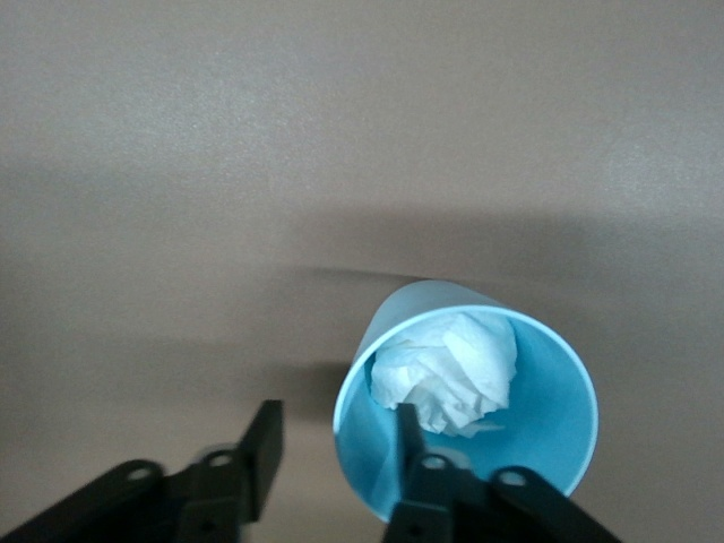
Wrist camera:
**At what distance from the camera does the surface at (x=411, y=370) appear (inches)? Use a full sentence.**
The surface at (x=411, y=370) appears at a camera distance of 7.0 inches.

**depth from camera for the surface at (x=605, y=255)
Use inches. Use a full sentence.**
The estimated depth of the surface at (x=605, y=255) from the camera is 7.8 inches.

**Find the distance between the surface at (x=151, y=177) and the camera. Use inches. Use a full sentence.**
Measured from the camera, the surface at (x=151, y=177) is 7.7 inches away.

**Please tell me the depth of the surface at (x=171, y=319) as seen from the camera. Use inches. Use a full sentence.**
The photo places the surface at (x=171, y=319) at a depth of 8.2 inches.

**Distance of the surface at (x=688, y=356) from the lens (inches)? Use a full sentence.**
The camera is separated from the surface at (x=688, y=356) by 8.2 inches.

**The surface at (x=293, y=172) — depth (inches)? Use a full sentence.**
Along the camera's viewing axis, the surface at (x=293, y=172) is 7.6 inches out.

